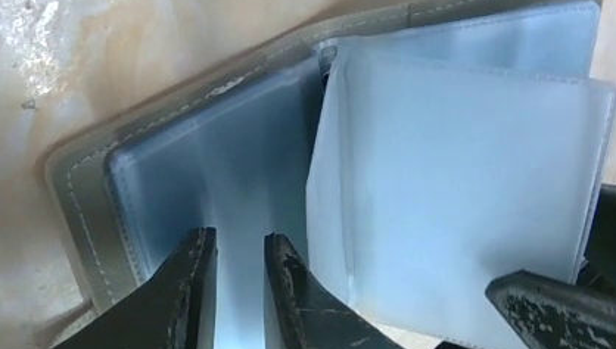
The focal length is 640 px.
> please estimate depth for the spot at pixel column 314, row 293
The spot at pixel column 314, row 293 sits about 10.4 centimeters away.
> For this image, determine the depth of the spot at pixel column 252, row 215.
Looks like 15.9 centimeters.
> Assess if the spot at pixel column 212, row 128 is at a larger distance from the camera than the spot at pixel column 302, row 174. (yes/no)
no
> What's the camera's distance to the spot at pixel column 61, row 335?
It's about 13.9 centimeters away.
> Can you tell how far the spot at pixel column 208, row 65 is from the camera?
Depth: 14.2 centimeters.
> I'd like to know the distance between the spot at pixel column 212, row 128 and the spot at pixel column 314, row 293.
That's roughly 5.2 centimeters.
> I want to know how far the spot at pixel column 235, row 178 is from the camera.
The spot at pixel column 235, row 178 sits about 15.1 centimeters away.
